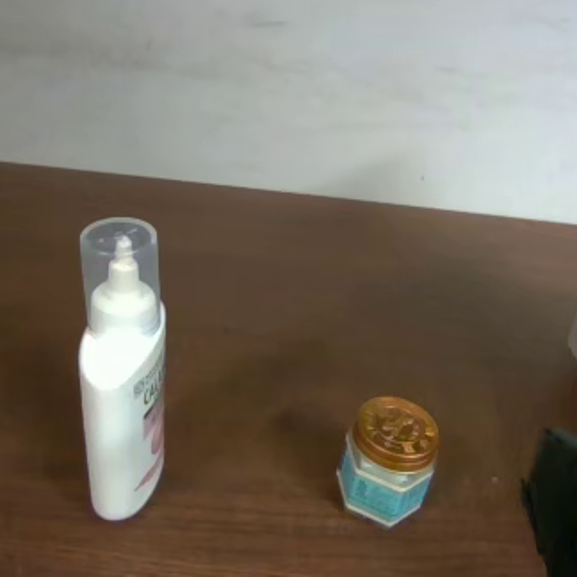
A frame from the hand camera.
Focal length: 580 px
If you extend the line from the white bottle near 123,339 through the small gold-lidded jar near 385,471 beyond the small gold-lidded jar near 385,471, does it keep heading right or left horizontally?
right

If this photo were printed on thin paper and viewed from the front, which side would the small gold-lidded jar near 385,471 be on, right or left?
right

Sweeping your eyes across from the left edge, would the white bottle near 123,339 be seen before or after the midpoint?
before

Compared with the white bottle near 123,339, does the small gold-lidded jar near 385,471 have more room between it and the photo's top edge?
yes

